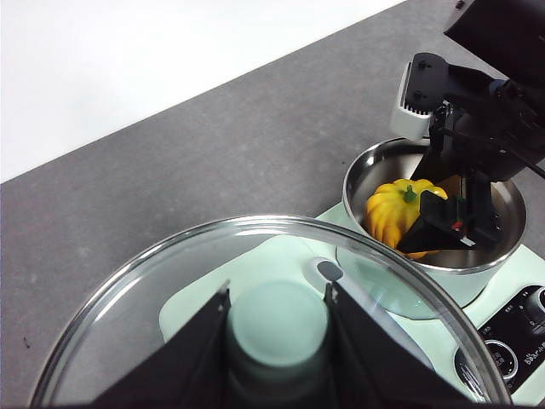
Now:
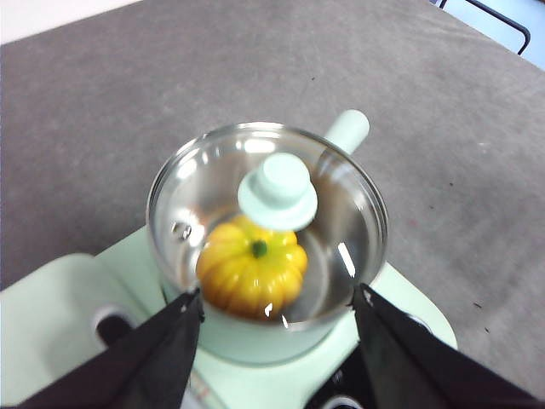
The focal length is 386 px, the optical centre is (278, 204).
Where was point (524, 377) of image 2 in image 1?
out of view
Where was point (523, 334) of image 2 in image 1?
out of view
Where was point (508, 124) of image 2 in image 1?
out of view
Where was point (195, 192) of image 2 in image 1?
[368, 184]
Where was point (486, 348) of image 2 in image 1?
out of view
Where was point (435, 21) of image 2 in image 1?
out of view
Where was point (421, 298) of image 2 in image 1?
out of view
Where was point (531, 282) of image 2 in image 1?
out of view
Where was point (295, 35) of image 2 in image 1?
hidden
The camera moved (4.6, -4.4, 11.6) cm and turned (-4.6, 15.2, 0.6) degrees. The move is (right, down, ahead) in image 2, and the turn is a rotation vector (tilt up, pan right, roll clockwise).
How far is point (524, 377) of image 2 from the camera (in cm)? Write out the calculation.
Same point in image 1: out of view, so can't triangulate
Depth by eye ≈ 36.9 cm
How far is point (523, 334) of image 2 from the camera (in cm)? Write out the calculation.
Same point in image 1: out of view, so can't triangulate
Depth by eye ≈ 39.4 cm
